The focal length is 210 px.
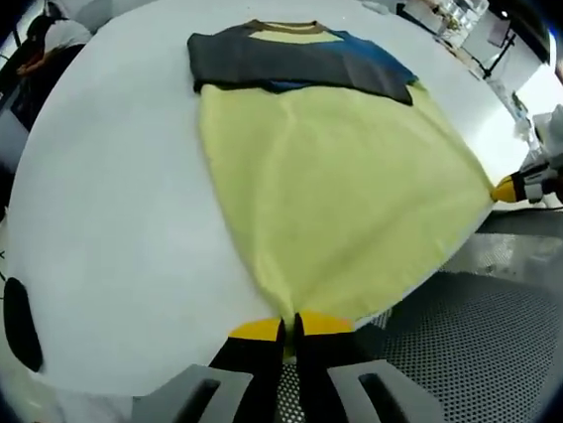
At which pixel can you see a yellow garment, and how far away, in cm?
(340, 207), 14.8 cm

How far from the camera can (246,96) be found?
0.177m

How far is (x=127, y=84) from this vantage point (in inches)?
6.91

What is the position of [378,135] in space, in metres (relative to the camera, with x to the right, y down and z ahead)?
(0.095, -0.075, 0.182)

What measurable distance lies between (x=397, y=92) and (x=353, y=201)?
205 millimetres

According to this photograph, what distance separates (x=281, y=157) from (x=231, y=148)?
3.9 cm

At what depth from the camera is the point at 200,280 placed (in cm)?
11.8

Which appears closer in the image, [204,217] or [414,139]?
[204,217]

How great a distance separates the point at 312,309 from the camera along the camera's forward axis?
0.400ft

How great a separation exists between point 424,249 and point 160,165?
0.227 m

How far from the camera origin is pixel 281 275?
12.8 centimetres

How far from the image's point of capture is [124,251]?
11.6cm

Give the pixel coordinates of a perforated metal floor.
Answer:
(474,331)

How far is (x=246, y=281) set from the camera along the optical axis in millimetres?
122

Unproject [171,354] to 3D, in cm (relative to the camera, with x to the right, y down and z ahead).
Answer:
(-7.0, 9.0, 9.7)

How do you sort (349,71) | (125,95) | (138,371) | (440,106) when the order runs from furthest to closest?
1. (440,106)
2. (349,71)
3. (125,95)
4. (138,371)

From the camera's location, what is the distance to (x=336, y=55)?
23.3cm

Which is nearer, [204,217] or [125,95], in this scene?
[204,217]

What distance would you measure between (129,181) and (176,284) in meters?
0.091
